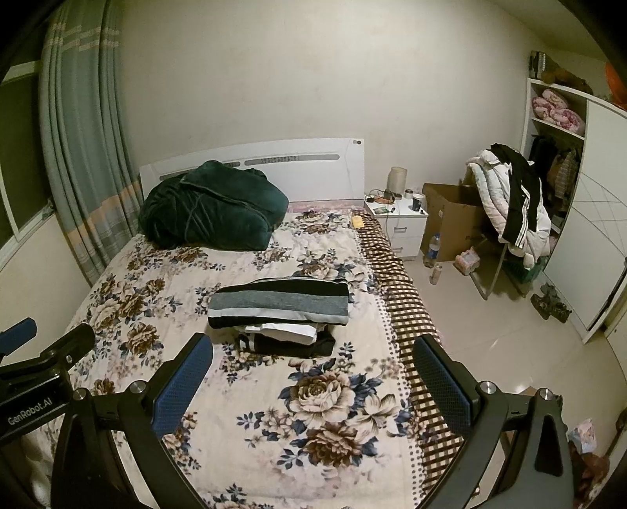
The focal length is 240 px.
the spot at pixel x=160, y=156 observed depth	144 cm
estimated depth of the spot at pixel x=309, y=117	143 cm
checked sheet in view	True
the white nightstand depth from viewpoint	163 cm
